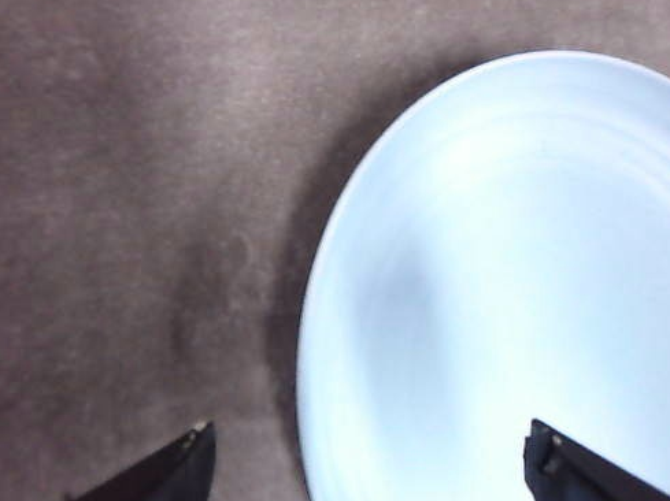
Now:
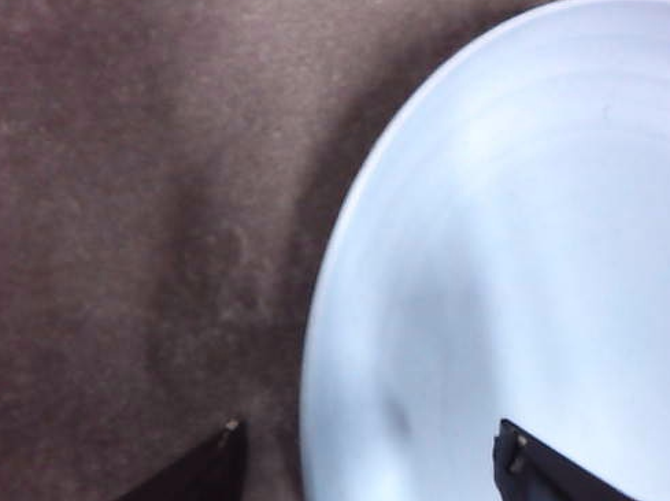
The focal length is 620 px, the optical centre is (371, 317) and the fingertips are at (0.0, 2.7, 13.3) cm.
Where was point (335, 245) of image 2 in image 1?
[323, 252]
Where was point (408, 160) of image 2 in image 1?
[382, 183]
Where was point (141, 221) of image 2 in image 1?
[169, 229]
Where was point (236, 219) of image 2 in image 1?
[243, 229]
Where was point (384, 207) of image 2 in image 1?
[363, 220]
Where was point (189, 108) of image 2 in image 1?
[207, 140]
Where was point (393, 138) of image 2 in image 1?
[370, 165]
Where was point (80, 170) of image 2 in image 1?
[121, 189]
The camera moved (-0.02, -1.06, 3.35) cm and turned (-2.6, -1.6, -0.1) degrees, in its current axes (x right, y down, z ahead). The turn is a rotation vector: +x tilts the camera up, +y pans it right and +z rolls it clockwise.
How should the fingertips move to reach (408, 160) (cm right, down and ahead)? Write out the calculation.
Match in image 1: (382, 183)
Lens distortion: small
With the camera's turn undone = (382, 183) rotated by (2.6, 1.6, 0.1) degrees = (400, 153)
Shift in x = 400 - 408 = -8 px, too small to triangulate
Depth ≈ 14.9 cm
Right of the camera = (x - centre x) · depth / focal length = (408 - 371) · 14.9 / 620 = 0.9 cm
Down from the camera = (y - centre y) · depth / focal length = (160 - 317) · 14.9 / 620 = -3.8 cm
From the fingertips = (right, down, depth) - fingertips = (0.9, -3.8, 14.9) - (0.0, 2.7, 13.3) = (0.9, -6.5, 1.6) cm
Between the fingers? no
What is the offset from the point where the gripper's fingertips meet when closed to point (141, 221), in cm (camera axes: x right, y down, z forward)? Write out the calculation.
Match in image 1: (169, 229)
Lens distortion: small
With the camera's turn undone = (169, 229) rotated by (2.6, 1.6, 0.1) degrees = (187, 201)
Shift in x = 187 - 141 = 46 px
Pixels from centre = 187 - 371 = -184 px
Depth = (focal length · move right - pixels from centre · move ahead) / shift = (620 · (-0.02) - (-184) · 3.35) / 46 = (-12.4 - (-616.4)) / 46 = 604 / 46 = 13.1 cm
Right of the camera = (x - centre x) · depth / focal length = (141 - 371) · 13.1 / 620 = -4.9 cm
Down from the camera = (y - centre y) · depth / focal length = (221 - 317) · 13.1 / 620 = -2.0 cm
From the fingertips = (right, down, depth) - fingertips = (-4.9, -2.0, 13.1) - (0.0, 2.7, 13.3) = (-4.9, -4.7, -0.2) cm
Between the fingers? no
